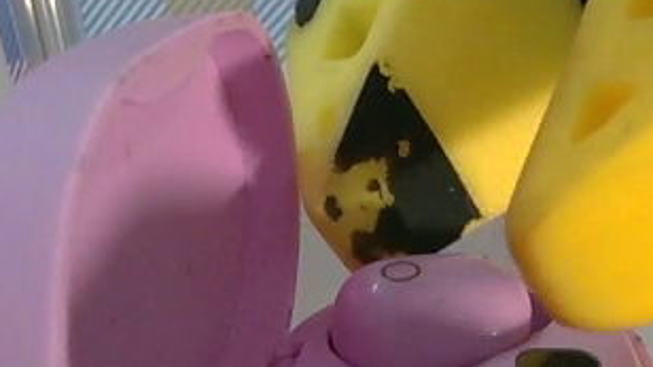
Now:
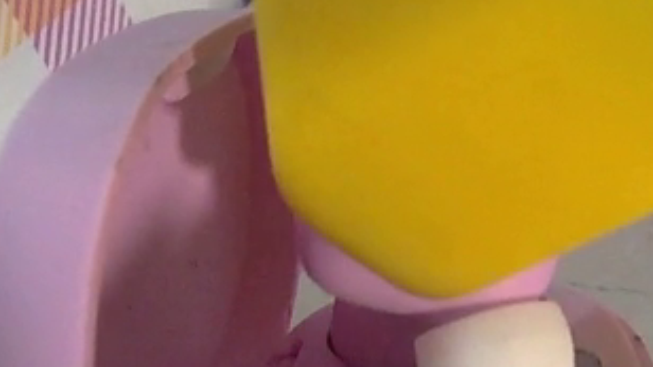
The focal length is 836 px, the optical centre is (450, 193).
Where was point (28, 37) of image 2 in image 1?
out of view
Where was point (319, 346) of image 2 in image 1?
on the gripper
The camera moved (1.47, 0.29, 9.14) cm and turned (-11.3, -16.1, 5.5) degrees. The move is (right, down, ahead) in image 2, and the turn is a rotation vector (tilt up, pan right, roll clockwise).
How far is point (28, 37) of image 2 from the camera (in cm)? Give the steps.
Match in image 1: out of view, so can't triangulate
Estimated depth ≈ 57.2 cm
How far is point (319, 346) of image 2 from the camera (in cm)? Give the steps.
Match in image 1: it moves with the camera, so can't triangulate
Estimated depth ≈ 8.4 cm
